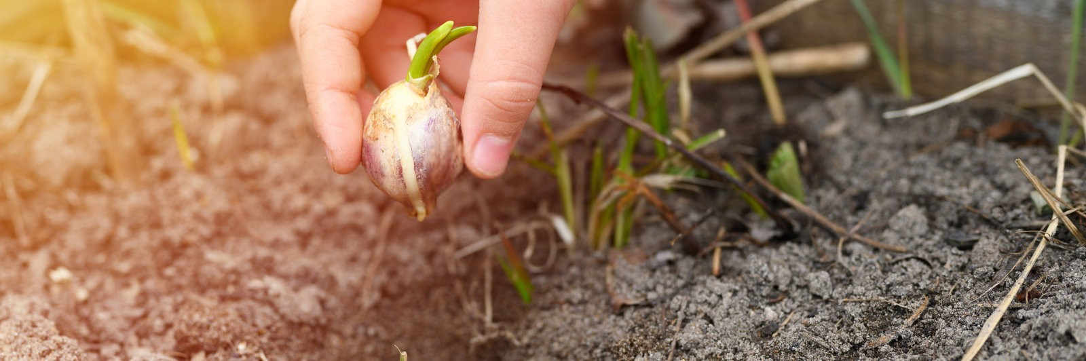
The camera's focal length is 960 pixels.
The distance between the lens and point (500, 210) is 13.0 inches.
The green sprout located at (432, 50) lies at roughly 9.0 inches from the camera.
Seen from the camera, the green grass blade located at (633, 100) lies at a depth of 11.2 inches.
